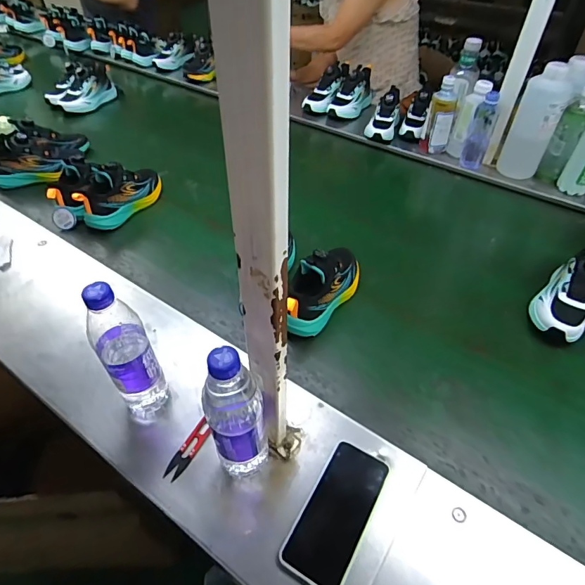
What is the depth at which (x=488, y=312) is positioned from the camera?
722mm

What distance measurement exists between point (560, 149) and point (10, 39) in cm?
223.9

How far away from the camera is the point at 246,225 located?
11.91 inches

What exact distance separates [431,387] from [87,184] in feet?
2.627

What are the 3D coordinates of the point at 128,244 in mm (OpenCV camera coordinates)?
(-364, -107, 915)

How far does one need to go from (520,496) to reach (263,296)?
0.452 meters

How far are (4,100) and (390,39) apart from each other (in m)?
1.335

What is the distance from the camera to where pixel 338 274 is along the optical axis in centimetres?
72.6

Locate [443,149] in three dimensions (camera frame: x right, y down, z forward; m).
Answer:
(0.411, -0.389, 1.114)

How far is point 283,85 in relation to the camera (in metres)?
0.229

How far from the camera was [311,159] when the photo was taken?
1304mm

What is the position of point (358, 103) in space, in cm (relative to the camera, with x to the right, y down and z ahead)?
(20.5, -58.1, 126.2)

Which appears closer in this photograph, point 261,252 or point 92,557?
point 261,252

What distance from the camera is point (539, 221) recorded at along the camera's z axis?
1039 millimetres

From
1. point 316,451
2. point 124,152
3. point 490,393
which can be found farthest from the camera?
point 124,152

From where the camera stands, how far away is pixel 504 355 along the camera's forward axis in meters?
0.670

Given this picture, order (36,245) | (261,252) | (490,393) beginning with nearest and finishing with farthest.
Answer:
(261,252) < (490,393) < (36,245)

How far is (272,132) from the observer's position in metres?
0.240

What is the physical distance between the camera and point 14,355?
2.170ft

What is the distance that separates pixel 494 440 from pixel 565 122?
770 millimetres

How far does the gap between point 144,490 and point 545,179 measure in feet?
3.618

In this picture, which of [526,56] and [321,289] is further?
[526,56]

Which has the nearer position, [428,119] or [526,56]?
[526,56]
